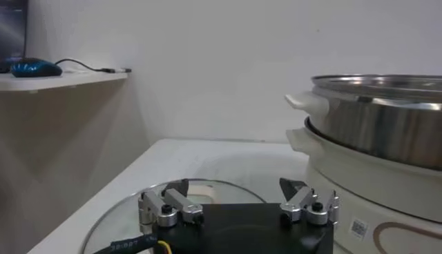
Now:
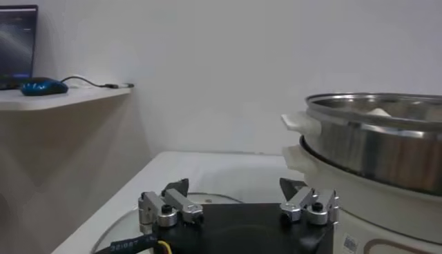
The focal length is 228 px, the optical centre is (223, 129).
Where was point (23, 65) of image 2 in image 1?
[16, 48]
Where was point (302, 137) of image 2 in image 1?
[308, 119]
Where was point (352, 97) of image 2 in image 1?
[360, 79]
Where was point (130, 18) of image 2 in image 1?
[127, 0]
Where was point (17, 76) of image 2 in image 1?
[9, 61]
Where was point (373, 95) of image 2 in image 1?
[382, 77]
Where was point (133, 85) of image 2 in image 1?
[131, 70]
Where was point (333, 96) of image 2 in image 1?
[341, 78]
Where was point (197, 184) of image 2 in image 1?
[197, 172]
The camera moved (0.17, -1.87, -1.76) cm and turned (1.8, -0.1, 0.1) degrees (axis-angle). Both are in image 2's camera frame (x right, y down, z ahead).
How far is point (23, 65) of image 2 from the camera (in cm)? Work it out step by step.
Same point in image 1: (16, 48)
Lens distortion: small
Without the rotation = (16, 48) rotated by (-1.8, 0.1, -0.1) degrees = (19, 56)
Disparity in y = 56 - 65 = -9 px, too small to triangulate
Depth by eye: about 69.5 cm
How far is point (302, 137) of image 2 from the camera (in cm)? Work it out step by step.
Same point in image 1: (308, 119)
Lens distortion: small
Without the rotation = (308, 119) rotated by (-1.8, 0.1, -0.1) degrees = (308, 126)
Disparity in y = 126 - 137 = -11 px
Pixels from centre = 126 - 129 = -3 px
Depth = (focal length * move down - pixels from centre * move ahead) / disparity = (228 * (-1.87) - (-3) * (-1.76)) / (-11) = (-426.36 - 5.28) / (-11) = -431.64 / (-11) = 39.2 cm
